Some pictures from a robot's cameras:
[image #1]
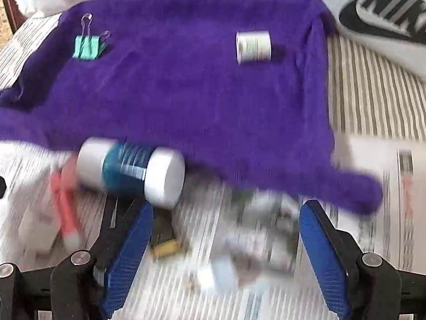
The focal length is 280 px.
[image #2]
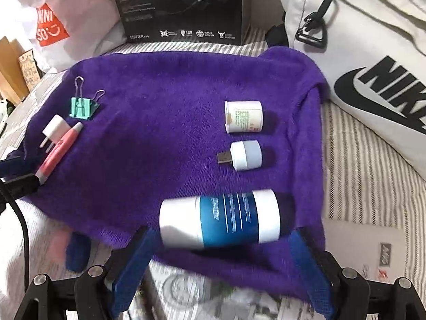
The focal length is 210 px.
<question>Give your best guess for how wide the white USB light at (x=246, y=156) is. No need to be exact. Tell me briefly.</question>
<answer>It's about 1 inch across.</answer>
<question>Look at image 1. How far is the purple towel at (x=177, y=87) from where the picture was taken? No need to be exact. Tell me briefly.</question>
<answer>Its depth is about 10 inches.</answer>
